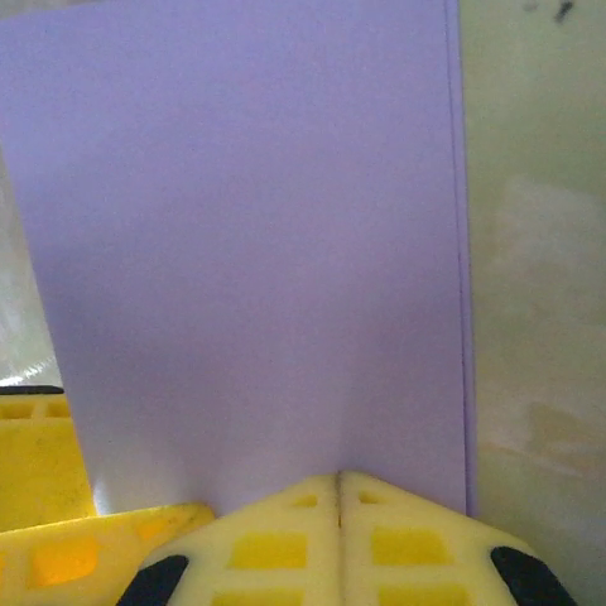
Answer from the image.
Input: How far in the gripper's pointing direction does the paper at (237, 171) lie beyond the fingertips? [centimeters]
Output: 1.5 cm
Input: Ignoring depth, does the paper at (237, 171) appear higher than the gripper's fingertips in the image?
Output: yes
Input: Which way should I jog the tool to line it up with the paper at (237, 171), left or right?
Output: left
